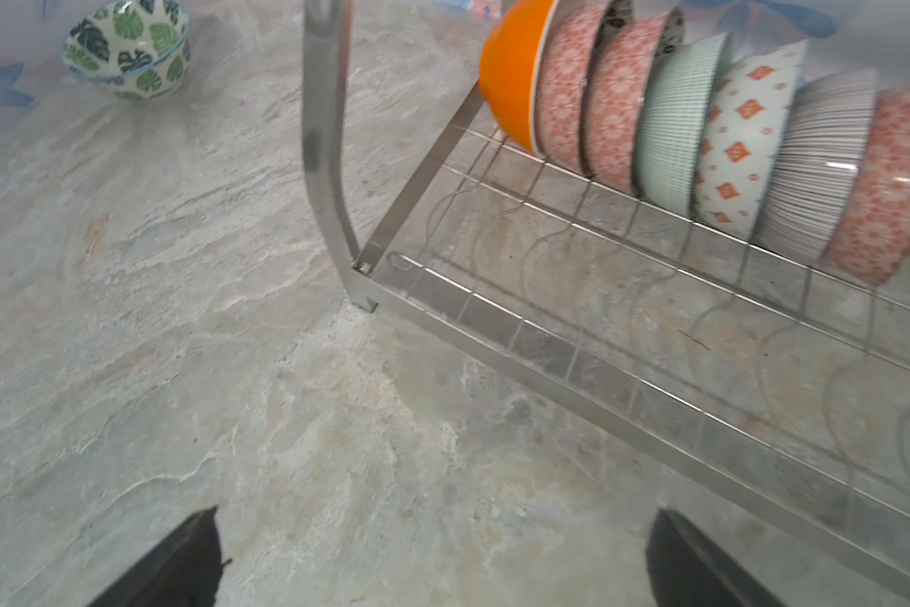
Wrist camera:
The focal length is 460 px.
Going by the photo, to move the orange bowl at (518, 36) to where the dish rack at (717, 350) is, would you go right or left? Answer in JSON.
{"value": "right"}
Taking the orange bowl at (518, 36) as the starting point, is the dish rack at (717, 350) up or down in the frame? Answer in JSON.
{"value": "down"}
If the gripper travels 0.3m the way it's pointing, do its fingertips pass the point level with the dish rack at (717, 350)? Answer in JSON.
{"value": true}
